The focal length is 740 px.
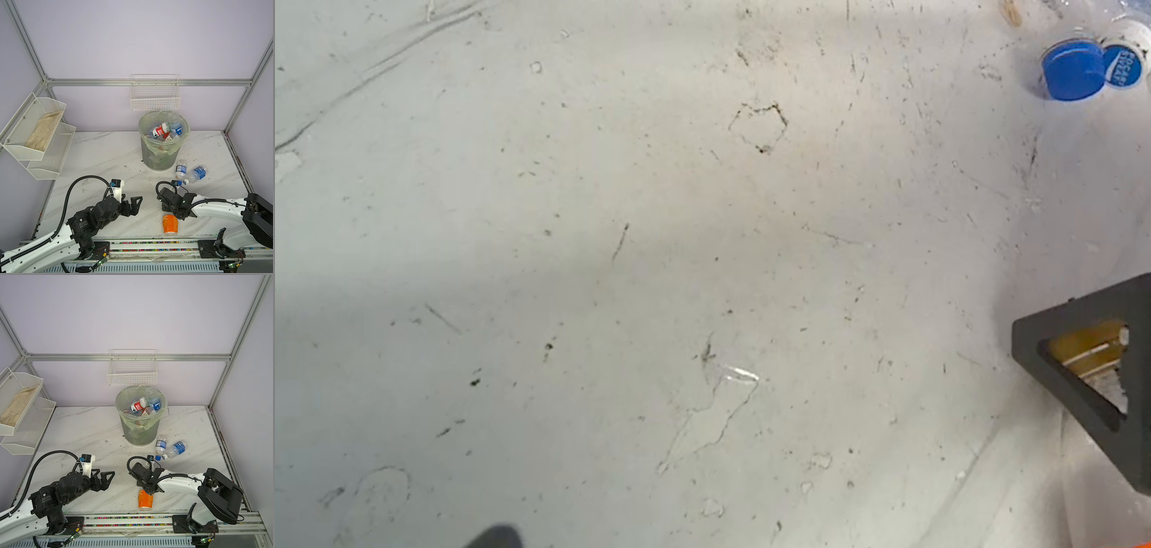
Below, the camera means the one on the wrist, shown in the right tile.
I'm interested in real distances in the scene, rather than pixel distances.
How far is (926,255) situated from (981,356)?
0.151ft

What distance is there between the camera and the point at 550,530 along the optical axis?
0.243 m

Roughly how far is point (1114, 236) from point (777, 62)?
0.629 ft

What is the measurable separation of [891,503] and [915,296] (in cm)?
7.5

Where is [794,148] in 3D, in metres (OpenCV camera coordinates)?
(0.034, -0.048, 0.305)

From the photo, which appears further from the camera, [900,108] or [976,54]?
[976,54]

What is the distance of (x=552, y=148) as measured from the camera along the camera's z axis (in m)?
0.277

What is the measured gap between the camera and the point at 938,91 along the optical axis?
13.34 inches

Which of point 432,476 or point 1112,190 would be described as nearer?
point 432,476

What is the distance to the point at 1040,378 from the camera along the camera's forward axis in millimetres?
278

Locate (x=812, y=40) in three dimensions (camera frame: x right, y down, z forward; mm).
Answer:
(44, -98, 325)

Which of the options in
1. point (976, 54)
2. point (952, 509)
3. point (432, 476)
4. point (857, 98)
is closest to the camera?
point (432, 476)

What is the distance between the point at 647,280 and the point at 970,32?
211 mm

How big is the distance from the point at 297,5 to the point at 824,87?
18.2 cm

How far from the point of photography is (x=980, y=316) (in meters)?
0.306

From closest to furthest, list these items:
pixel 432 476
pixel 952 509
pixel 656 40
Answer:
pixel 432 476 < pixel 952 509 < pixel 656 40

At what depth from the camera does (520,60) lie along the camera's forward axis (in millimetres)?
284

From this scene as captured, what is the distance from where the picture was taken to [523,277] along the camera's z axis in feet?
0.859

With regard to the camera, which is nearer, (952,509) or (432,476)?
(432,476)

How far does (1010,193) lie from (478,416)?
0.758 feet

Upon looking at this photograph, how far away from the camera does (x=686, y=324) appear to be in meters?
0.271

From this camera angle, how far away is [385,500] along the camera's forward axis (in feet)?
0.773

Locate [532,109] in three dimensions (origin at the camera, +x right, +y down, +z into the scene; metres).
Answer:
(-0.059, -0.055, 0.279)
